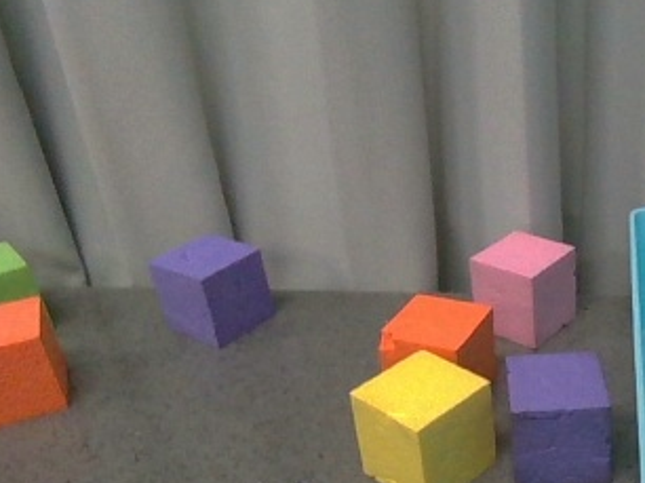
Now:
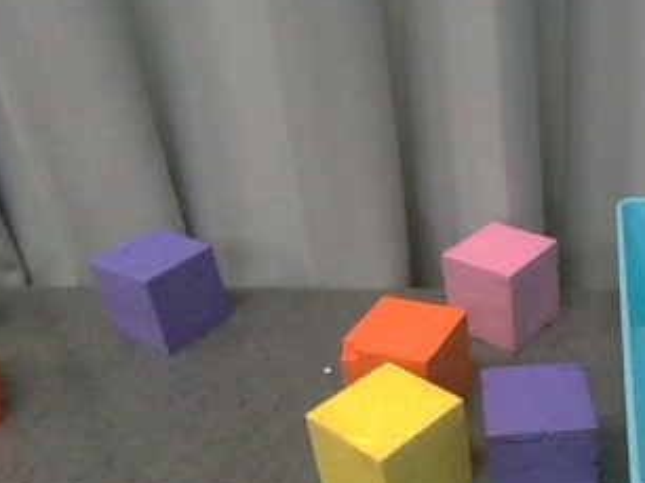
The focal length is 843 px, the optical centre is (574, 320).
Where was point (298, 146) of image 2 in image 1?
[339, 159]
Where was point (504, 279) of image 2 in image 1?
[527, 280]
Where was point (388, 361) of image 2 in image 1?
[423, 349]
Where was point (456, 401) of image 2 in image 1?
[484, 383]
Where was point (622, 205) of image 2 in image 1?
[635, 214]
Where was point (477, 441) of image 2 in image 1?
[501, 424]
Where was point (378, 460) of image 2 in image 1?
[414, 431]
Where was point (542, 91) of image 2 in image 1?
[562, 111]
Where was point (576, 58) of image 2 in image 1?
[594, 80]
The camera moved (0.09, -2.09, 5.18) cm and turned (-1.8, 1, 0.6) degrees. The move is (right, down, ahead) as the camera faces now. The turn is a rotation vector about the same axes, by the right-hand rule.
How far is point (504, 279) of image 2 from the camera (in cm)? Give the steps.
In image 1: (527, 280)
Lens distortion: small
Corrected for the turn = (527, 280) rotated by (1.8, -1, -0.6) degrees = (512, 254)
Disparity in y = 254 - 279 = -25 px
Pixels from centre = 254 - 320 = -66 px
Depth = (focal length × move down - pixels from centre × move ahead) / disparity = (843 × (-2.09) - (-66) × 5.18) / (-25) = (-1761.87 - (-341.88)) / (-25) = -1419.99 / (-25) = 56.8 cm
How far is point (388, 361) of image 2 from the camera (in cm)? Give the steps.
In image 1: (423, 349)
Lens distortion: small
Corrected for the turn = (423, 349) rotated by (1.8, -1, -0.6) degrees = (408, 324)
Disparity in y = 324 - 361 = -37 px
Pixels from centre = 324 - 320 = 4 px
Depth = (focal length × move down - pixels from centre × move ahead) / disparity = (843 × (-2.09) - 4 × 5.18) / (-37) = (-1761.87 - 20.72) / (-37) = -1782.59 / (-37) = 48.2 cm
